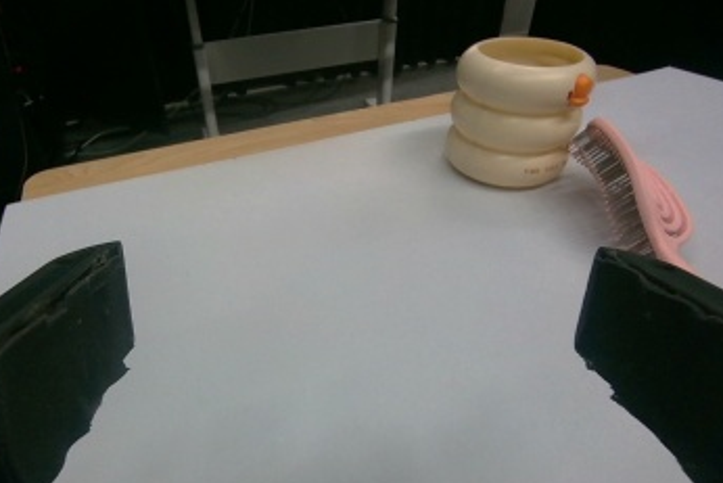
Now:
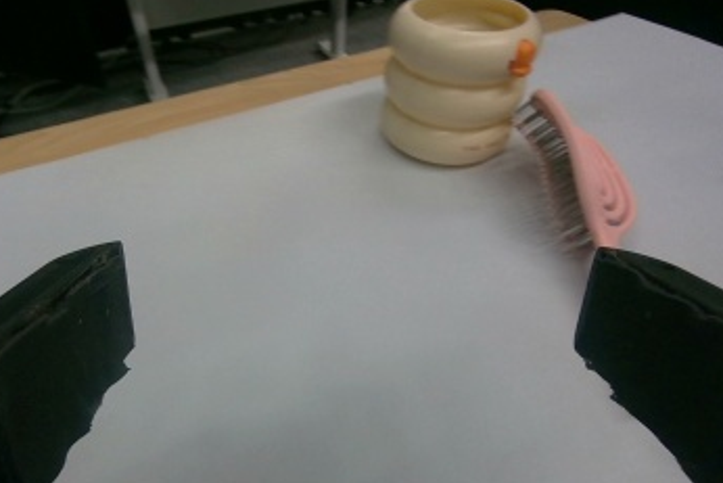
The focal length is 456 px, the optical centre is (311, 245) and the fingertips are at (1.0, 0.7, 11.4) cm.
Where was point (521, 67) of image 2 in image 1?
[579, 98]
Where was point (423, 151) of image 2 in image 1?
[485, 174]
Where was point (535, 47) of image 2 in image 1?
[592, 81]
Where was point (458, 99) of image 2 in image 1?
[520, 126]
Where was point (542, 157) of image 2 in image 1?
[600, 179]
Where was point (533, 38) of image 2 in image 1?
[590, 74]
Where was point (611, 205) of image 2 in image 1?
[668, 219]
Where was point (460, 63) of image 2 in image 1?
[524, 93]
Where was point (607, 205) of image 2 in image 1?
[664, 218]
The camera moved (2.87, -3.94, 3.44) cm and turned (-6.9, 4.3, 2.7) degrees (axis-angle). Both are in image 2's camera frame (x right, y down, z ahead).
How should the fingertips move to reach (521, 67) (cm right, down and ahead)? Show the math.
In image 1: (579, 98)
Lens distortion: small
With the camera's turn undone = (579, 98) rotated by (6.9, -4.3, -2.7) degrees = (538, 30)
Shift in y = 30 − 67 = -37 px
Pixels from centre = 30 − 245 = -215 px
Depth = (focal length × move down − pixels from centre × move ahead) / shift = (456 × (-3.94) − (-215) × 3.44) / (-37) = (-1796.64 − (-739.6)) / (-37) = -1057.04 / (-37) = 28.6 cm
Right of the camera ≈ 13.3 cm
Down from the camera ≈ -11.3 cm
Offset = (right, down, depth) − fingertips = (13.3, -11.3, 28.6) − (1.0, 0.7, 11.4) = (12.3, -12.0, 17.2) cm
Between the fingers? no
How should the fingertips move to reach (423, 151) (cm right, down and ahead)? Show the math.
In image 1: (485, 174)
Lens distortion: small
With the camera's turn undone = (485, 174) rotated by (6.9, -4.3, -2.7) degrees = (446, 112)
Shift in y = 112 − 151 = -39 px
Pixels from centre = 112 − 245 = -133 px
Depth = (focal length × move down − pixels from centre × move ahead) / shift = (456 × (-3.94) − (-133) × 3.44) / (-39) = (-1796.64 − (-457.52)) / (-39) = -1339.12 / (-39) = 34.3 cm
Right of the camera = (x − centre x) × depth / focal length = (423 − 311) × 34.3 / 456 = 8.4 cm
Down from the camera = (y − centre y) × depth / focal length = (151 − 245) × 34.3 / 456 = -7.1 cm
Offset = (right, down, depth) − fingertips = (8.4, -7.1, 34.3) − (1.0, 0.7, 11.4) = (7.4, -7.8, 22.9) cm
Between the fingers? no
